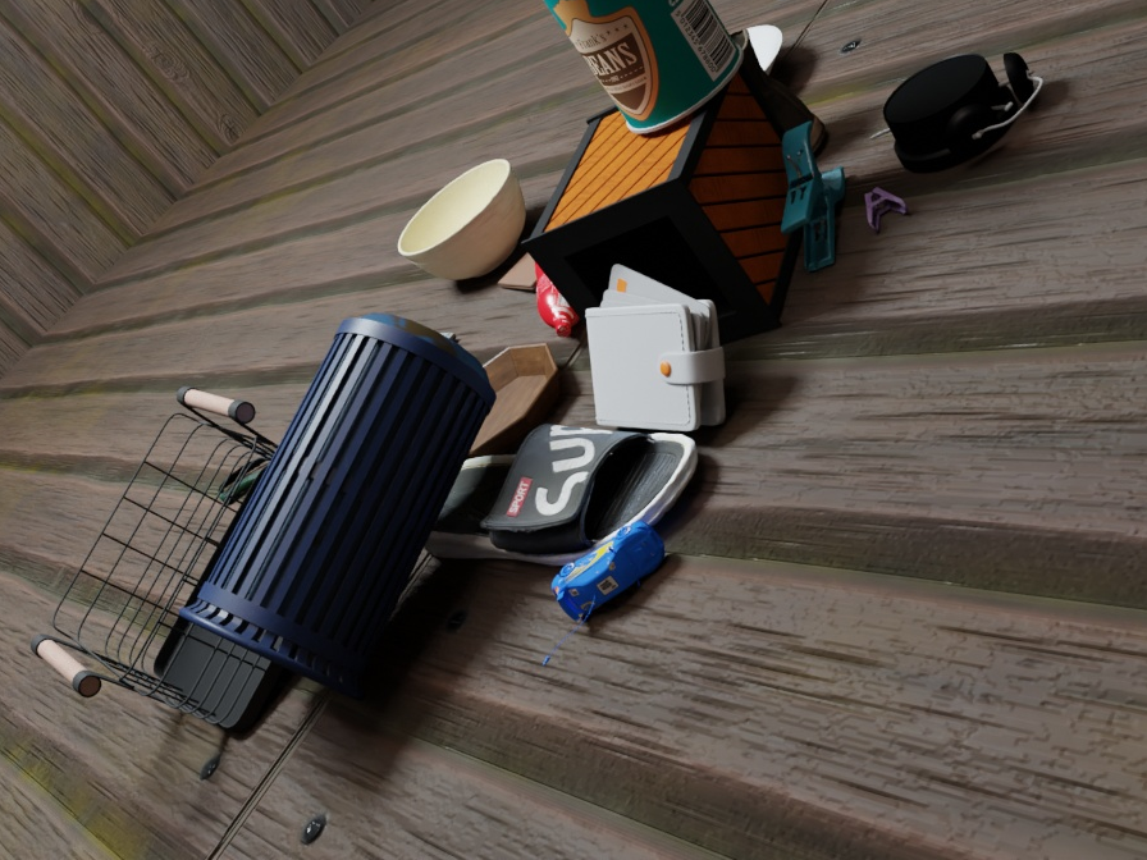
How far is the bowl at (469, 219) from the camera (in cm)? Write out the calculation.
Edge pixels: (400, 255), (512, 169)
Physical span across the view: about 15.3 cm
Span in the image = sqrt((512 - 400)^2 + (255 - 169)^2) = 141 px
Focal length: about 1170 px
Depth = focal length * physical span / span in the image = 1170 * 15.3 / 141 = 127.0 cm
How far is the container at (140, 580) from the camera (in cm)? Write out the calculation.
Edge pixels: (186, 386), (186, 714)
Physical span across the view: about 26.1 cm
Span in the image = 714 - 386 = 328 px
Depth = focal length * physical span / span in the image = 1170 * 26.1 / 328 = 93.1 cm
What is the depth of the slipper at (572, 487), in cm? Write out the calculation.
Edge pixels: (428, 549), (696, 446)
Physical span across the view: about 20.5 cm
Span in the image = sqrt((696 - 428)^2 + (549 - 446)^2) = 287 px
Depth = focal length * physical span / span in the image = 1170 * 20.5 / 287 = 83.6 cm
